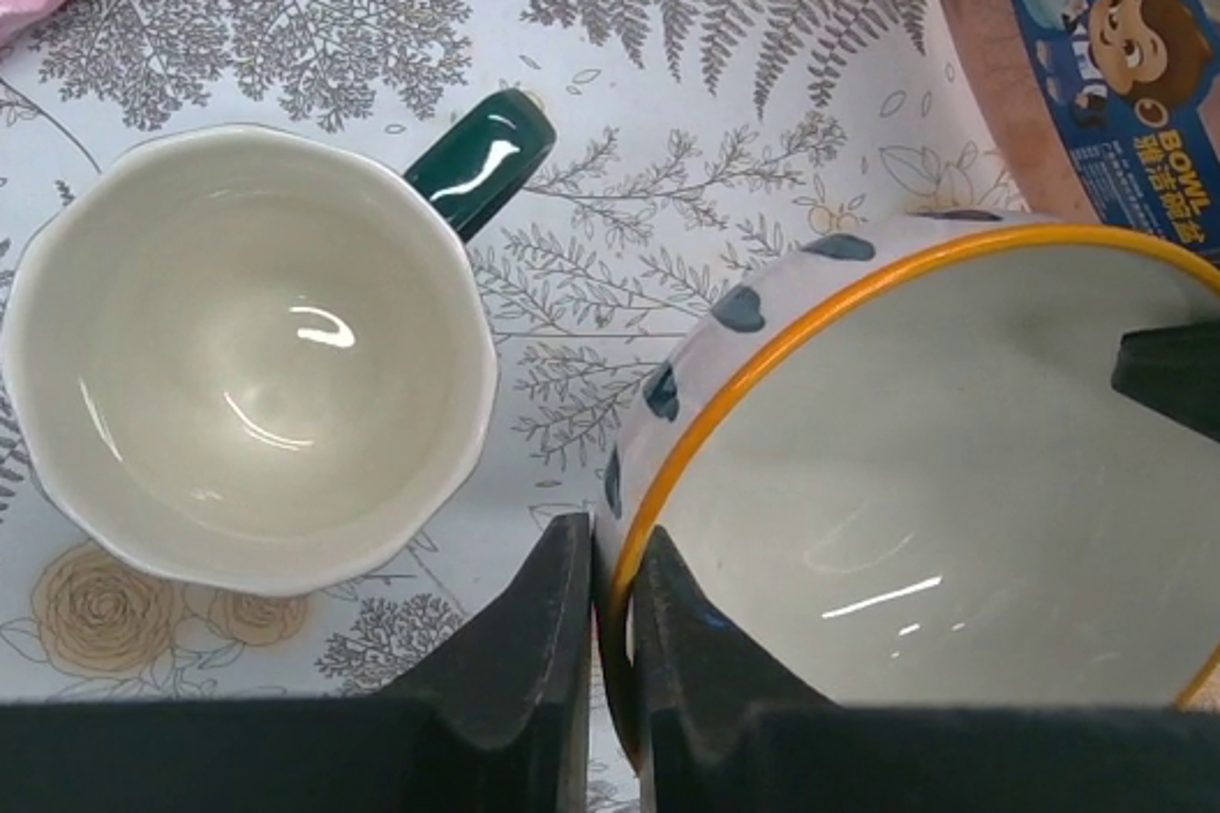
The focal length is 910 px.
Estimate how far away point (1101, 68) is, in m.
0.25
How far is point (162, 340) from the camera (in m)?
0.17
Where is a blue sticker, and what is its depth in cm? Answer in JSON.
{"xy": [1114, 35], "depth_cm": 23.9}
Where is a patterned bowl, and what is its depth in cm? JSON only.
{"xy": [964, 474], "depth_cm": 16.7}
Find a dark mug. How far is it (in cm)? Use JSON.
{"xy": [246, 359], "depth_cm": 25.3}
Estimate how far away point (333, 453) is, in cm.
25.5
